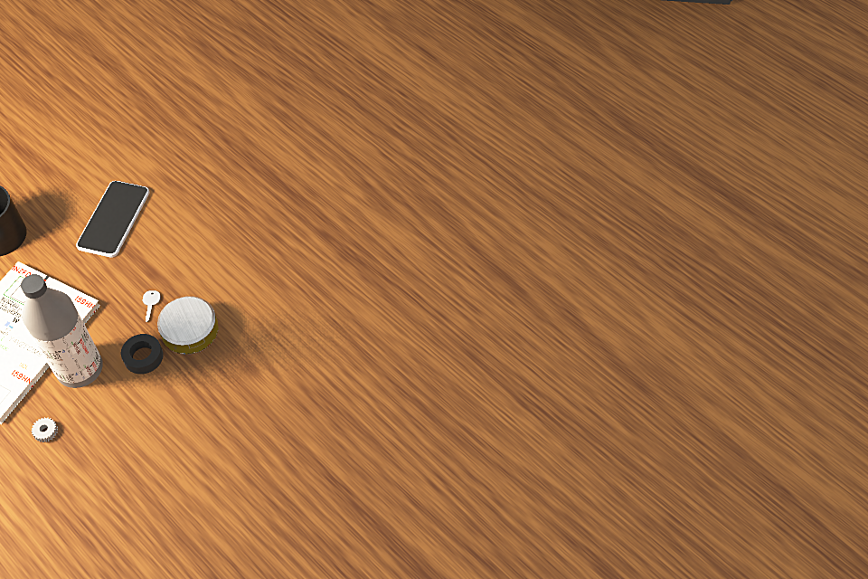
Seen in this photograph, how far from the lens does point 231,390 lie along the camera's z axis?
1.56 meters

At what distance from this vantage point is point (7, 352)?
5.172 ft

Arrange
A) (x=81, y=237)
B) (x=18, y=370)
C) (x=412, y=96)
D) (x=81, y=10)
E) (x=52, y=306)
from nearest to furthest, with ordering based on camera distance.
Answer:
(x=52, y=306)
(x=18, y=370)
(x=81, y=237)
(x=412, y=96)
(x=81, y=10)

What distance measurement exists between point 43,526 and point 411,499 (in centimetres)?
49.4

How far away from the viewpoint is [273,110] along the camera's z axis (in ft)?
6.10

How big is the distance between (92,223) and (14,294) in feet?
0.55

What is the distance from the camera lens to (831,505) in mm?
1456

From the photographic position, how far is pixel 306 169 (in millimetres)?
1785

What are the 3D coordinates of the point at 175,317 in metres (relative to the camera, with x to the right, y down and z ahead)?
(-0.380, 0.041, 1.584)

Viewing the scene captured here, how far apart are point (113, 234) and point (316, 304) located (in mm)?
352

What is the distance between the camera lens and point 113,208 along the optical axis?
1.73 meters

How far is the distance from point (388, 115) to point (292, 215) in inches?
10.38

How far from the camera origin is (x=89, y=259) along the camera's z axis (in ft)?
5.53

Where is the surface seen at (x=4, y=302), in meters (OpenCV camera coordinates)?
(-0.650, 0.020, 1.625)

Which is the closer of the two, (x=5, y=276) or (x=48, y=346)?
(x=48, y=346)

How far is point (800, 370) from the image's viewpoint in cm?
157.2

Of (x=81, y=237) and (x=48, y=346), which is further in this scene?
(x=81, y=237)

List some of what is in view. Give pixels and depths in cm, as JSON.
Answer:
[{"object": "can", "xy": [187, 325], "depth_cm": 157.6}]
